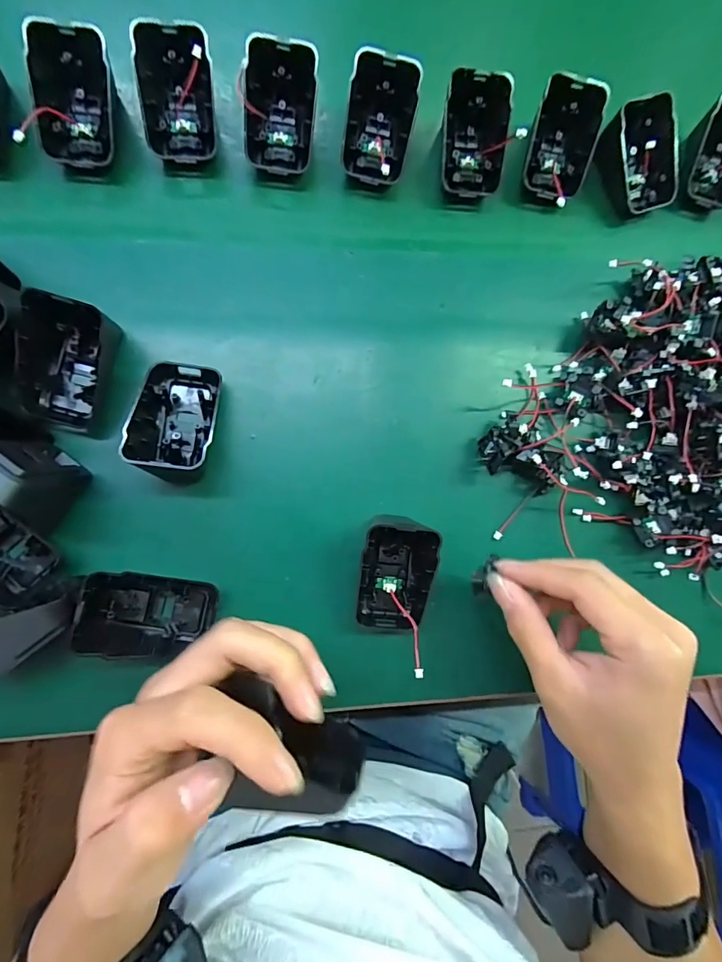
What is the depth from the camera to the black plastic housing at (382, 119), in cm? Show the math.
Edges: (394, 54), (366, 190)
Real span parallel to the image plane: about 9.2 cm
Apparent span = sqrt((394 - 366)^2 + (190 - 54)^2) = 139 px
Focal length: about 450 px
Depth = focal length * real span / apparent span = 450 * 9.2 / 139 = 29.8 cm
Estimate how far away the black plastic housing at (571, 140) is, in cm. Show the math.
Edges: (580, 76), (545, 206)
Real span parallel to the image plane: about 9.4 cm
Apparent span = sqrt((580 - 545)^2 + (206 - 76)^2) = 135 px
Depth = focal length * real span / apparent span = 450 * 9.4 / 135 = 31.3 cm
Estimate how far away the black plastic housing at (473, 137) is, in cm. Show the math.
Edges: (482, 71), (467, 206)
Real span parallel to the image plane: about 9.3 cm
Apparent span = sqrt((482 - 467)^2 + (206 - 71)^2) = 136 px
Depth = focal length * real span / apparent span = 450 * 9.3 / 136 = 30.8 cm
